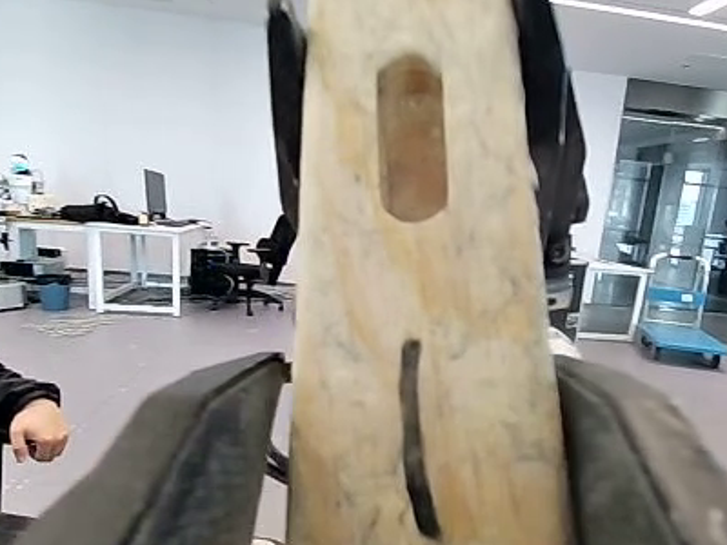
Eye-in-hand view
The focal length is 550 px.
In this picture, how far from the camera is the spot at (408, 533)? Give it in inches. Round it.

Roughly 3 inches

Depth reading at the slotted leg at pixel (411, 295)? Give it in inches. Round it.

Roughly 3 inches

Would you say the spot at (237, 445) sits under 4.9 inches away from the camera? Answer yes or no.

Yes

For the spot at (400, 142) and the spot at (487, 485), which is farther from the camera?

The spot at (400, 142)

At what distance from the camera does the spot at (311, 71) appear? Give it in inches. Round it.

Roughly 4 inches

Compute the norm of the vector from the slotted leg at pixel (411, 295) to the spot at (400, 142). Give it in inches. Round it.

Roughly 1 inch

